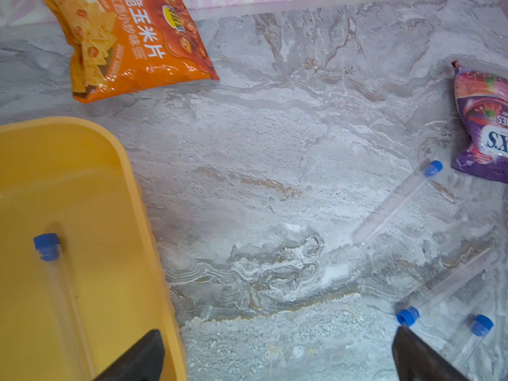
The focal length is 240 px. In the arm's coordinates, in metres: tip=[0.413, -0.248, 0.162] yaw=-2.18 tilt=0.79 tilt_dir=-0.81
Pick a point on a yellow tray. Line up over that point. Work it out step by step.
Yellow tray: pixel (20, 162)
Where the gripper would land: (250, 307)
Offset right in the picture ≈ -0.200 m
Offset up in the picture ≈ 0.112 m
Picture right, in the arm's axes = (cos(yaw), sin(yaw)) = (cos(-2.18), sin(-2.18)) = (-0.572, -0.820)
Picture up, in the arm's axes = (-sin(yaw), cos(yaw)) = (0.820, -0.572)
Move = offset right × picture right + offset up × picture up = -0.200 × (-0.572, -0.820) + 0.112 × (0.820, -0.572) = (0.206, 0.100) m
Goal = tip + move = (0.413, -0.248) + (0.206, 0.100) = (0.619, -0.148) m
Distance to move = √(0.206² + 0.100²) = 0.229 m
Lined up before the move (within 0.02 m)? 0.229 ≥ 0.02, so no
